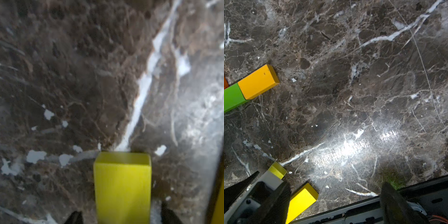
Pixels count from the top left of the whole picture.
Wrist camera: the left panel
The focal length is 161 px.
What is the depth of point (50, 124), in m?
0.094
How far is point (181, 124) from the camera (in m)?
0.082
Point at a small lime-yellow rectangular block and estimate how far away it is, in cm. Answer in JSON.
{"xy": [121, 180], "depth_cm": 7.8}
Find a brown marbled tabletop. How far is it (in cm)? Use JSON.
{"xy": [43, 74], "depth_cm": 8.7}
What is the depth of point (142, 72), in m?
0.079
